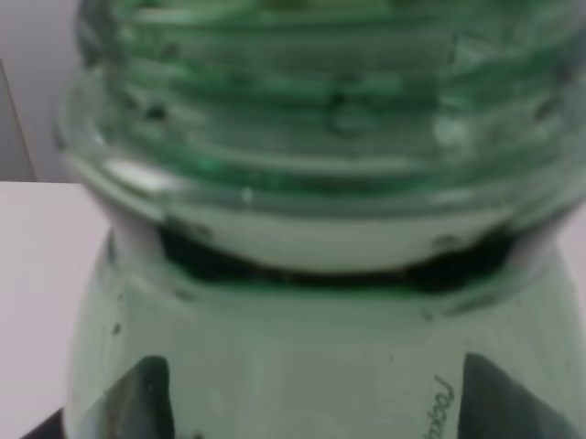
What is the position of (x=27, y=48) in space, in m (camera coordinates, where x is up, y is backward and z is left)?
(0.134, -0.435, 0.206)

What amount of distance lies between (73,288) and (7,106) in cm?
23.4

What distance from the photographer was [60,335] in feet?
0.92

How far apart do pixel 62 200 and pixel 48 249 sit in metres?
0.04

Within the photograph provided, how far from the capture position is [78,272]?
31.3 centimetres

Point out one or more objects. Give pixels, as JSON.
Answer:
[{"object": "bottle", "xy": [320, 275]}]

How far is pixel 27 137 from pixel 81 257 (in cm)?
21.1

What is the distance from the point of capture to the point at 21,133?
478mm

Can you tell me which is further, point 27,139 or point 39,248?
point 27,139

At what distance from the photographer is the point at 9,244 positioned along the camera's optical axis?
1.072ft

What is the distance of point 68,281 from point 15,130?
22.9 centimetres

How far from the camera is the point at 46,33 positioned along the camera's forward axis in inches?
16.87

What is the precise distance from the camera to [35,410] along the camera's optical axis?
0.25 metres

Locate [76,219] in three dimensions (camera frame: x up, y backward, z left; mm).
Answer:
(0, -345, 134)

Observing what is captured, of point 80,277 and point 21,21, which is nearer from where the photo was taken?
point 80,277

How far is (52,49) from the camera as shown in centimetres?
43.6

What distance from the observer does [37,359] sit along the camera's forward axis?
0.882ft
